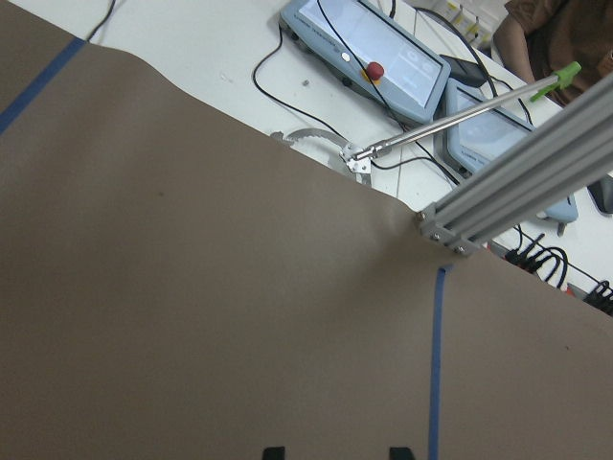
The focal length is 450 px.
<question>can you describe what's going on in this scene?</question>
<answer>the camera looks down at a mostly empty brown surface marked with strips of blue tape. behind it is a white area with electronic devices and cables, and a metal beam juts in from the right. part of a person in a brown top shows in the top right corner.</answer>
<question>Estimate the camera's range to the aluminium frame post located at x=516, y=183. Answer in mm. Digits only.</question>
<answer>391</answer>
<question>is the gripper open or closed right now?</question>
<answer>it looks open</answer>
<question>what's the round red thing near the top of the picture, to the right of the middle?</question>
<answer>it's a red button on a blue-grey handheld control panel with a screen.</answer>
